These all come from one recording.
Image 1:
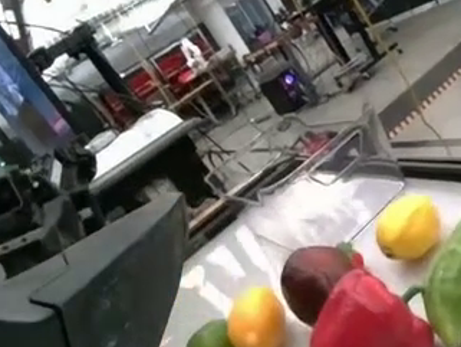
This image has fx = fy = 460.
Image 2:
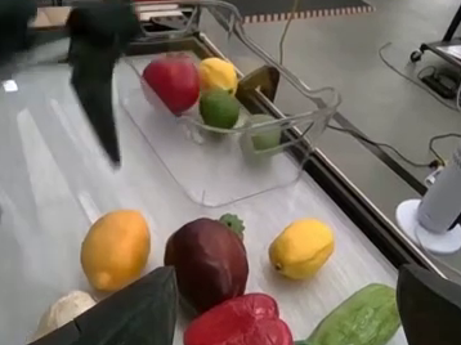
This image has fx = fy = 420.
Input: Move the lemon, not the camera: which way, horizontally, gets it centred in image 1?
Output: left
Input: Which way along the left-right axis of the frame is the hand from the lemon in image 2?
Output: left
